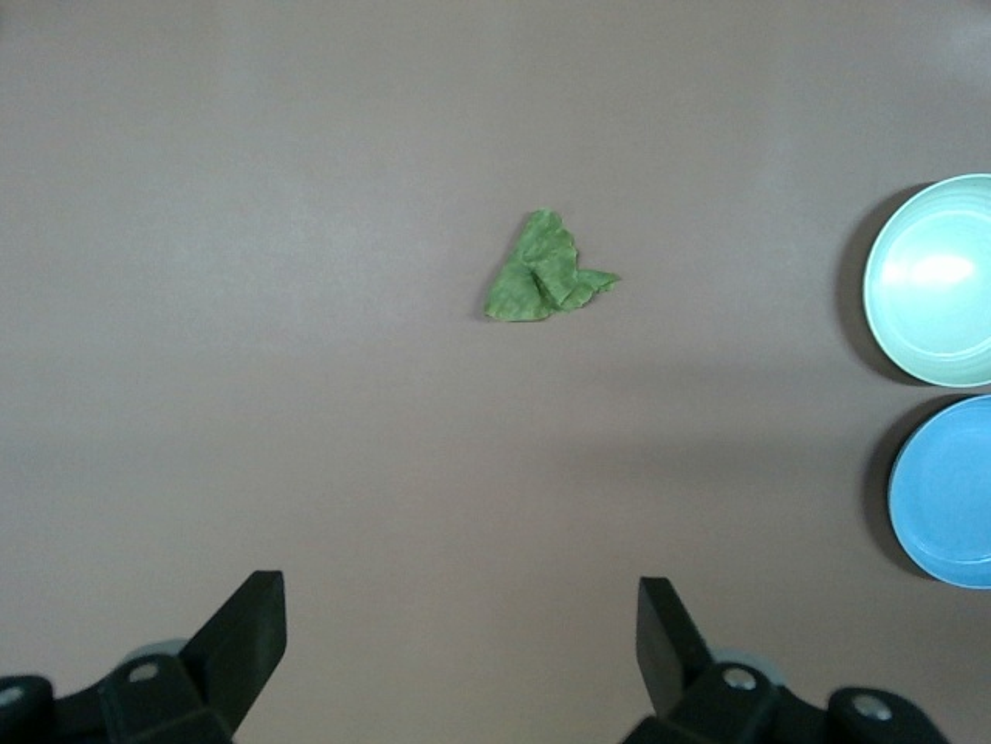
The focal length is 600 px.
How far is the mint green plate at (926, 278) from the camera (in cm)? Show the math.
True size ≈ 18.4 cm
Edges: (927, 188), (927, 380)
Apparent size = 380 - 188 = 192 px
Depth = focal length * true size / apparent size = 600 * 18.4 / 192 = 57.5 cm
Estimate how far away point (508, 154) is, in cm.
57.7
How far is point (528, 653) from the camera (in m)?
0.635
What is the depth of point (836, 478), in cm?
61.2
